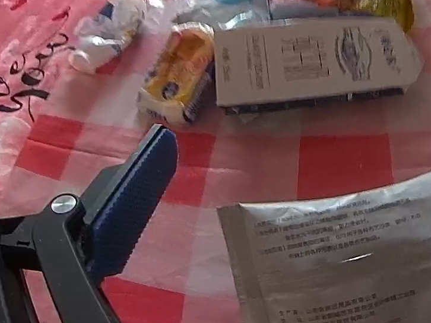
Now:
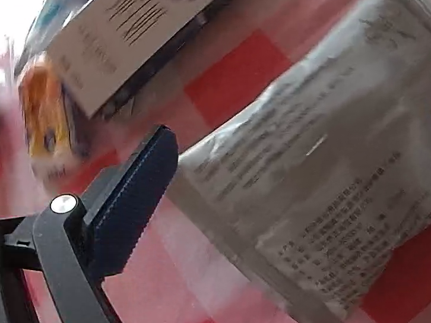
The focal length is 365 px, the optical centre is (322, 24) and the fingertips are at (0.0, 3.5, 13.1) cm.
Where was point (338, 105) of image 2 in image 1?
[393, 238]
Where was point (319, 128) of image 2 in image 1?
[370, 246]
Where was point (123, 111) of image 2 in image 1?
[243, 116]
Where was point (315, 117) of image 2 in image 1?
[372, 237]
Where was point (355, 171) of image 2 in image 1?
[375, 288]
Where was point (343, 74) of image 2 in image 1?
[411, 216]
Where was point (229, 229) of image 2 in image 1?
[254, 278]
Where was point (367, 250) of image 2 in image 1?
out of view
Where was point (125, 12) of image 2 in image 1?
[297, 52]
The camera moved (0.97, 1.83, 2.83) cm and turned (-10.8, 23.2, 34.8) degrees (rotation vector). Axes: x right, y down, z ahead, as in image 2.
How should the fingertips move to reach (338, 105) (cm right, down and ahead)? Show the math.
Same point in image 1: (393, 238)
Lens distortion: too large to triangulate
Estimated depth ≈ 12.9 cm
Right of the camera = (x - centre x) × depth / focal length = (338 - 322) × 12.9 / 365 = 0.6 cm
Down from the camera = (y - centre y) × depth / focal length = (105 - 24) × 12.9 / 365 = 2.9 cm
Offset = (right, down, depth) - fingertips = (0.6, 2.9, 12.9) - (0.0, 3.5, 13.1) = (0.6, -0.6, -0.2) cm
If I closed now, would that point be between the fingertips? yes
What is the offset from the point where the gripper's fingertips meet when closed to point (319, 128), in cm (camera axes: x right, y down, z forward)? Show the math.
Same point in image 1: (370, 246)
Lens distortion: too large to triangulate
Estimated depth ≈ 12.5 cm
Right of the camera = (x - centre x) × depth / focal length = (319 - 322) × 12.5 / 365 = -0.1 cm
Down from the camera = (y - centre y) × depth / focal length = (128 - 24) × 12.5 / 365 = 3.6 cm
Offset = (right, down, depth) - fingertips = (-0.1, 3.6, 12.5) - (0.0, 3.5, 13.1) = (-0.1, 0.1, -0.6) cm
If I closed now, would that point be between the fingertips? yes
